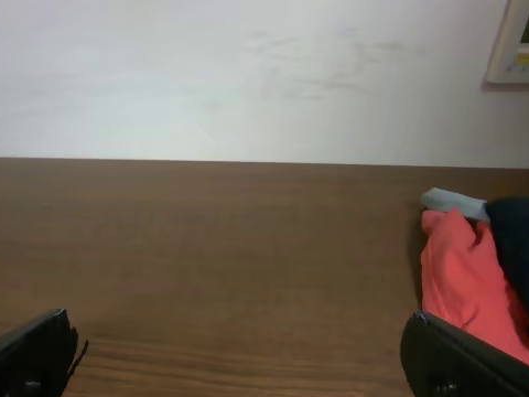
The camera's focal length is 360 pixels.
### Would a gripper nudging the light grey-blue garment near (442, 200) straight to the image's closest side edge push it left or right?
A) left B) right
B) right

### Suppose the picture is shown in a mirror. Does the orange-red garment near (472, 298) then appear on the right?
A) yes B) no
B) no

### Which way does the light grey-blue garment near (442, 200) travel if it's shoved outward, away from the photo's middle, right or left?
A) right B) left
A) right

